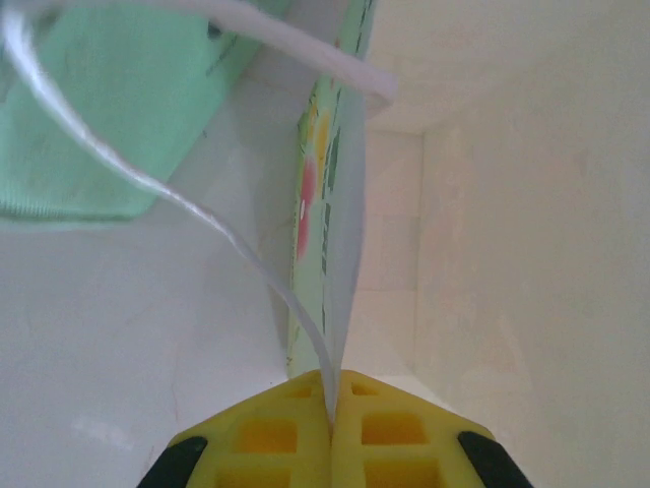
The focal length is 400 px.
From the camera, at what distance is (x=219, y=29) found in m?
0.20

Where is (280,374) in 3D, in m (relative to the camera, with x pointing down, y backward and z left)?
(0.109, -0.331, 0.037)

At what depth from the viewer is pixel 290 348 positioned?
320 millimetres

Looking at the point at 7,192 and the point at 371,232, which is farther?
the point at 371,232

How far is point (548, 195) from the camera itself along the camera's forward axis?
0.19 metres

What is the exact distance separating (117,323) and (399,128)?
0.27m

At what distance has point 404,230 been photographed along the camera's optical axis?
336 mm

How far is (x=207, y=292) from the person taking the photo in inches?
12.44

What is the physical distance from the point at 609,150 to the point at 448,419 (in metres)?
0.14

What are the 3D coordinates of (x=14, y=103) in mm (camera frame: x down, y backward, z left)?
(-34, -96, 76)

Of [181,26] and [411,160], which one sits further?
[411,160]

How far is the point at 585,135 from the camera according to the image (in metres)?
0.16

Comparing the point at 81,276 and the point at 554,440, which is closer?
the point at 554,440

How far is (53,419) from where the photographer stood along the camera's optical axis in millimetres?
297

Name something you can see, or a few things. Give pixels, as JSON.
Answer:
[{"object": "paper bag", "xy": [335, 234]}]

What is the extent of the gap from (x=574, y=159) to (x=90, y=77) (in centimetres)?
18.5

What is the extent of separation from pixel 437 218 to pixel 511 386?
0.14m

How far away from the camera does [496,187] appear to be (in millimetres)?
228
